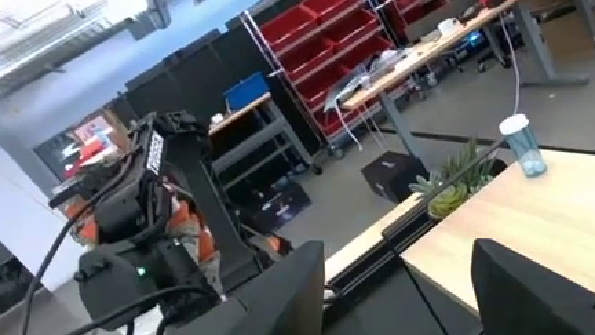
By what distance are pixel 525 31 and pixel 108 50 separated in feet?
13.284

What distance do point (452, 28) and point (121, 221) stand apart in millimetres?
2636

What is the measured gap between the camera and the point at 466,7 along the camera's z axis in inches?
112.55

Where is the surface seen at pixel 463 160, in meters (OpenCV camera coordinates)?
(0.252, -0.010, 0.649)

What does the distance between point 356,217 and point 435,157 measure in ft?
2.416

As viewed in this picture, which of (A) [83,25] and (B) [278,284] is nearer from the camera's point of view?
(B) [278,284]

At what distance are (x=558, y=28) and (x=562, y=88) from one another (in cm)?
63.6

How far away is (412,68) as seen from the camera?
257.2 centimetres

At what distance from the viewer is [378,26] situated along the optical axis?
4.415 meters

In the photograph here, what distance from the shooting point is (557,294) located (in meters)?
0.069

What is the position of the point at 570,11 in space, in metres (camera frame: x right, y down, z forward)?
(2.052, -1.174, 3.119)

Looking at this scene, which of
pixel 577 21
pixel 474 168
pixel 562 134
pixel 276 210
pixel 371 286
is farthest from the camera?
pixel 276 210

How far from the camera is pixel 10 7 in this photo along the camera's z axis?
3929mm

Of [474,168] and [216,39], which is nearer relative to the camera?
[474,168]

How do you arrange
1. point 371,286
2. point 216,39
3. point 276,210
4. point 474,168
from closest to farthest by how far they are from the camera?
point 474,168
point 371,286
point 276,210
point 216,39

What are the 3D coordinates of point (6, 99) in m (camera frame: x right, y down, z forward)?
(-2.920, -0.678, 4.913)

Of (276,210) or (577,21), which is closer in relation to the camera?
(577,21)

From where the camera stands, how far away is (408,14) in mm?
4411

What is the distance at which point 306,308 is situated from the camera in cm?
8.2

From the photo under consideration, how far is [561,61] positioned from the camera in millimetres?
3356

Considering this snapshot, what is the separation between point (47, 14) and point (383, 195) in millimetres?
3311

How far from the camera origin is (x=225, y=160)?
4461mm

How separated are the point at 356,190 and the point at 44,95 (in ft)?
11.389
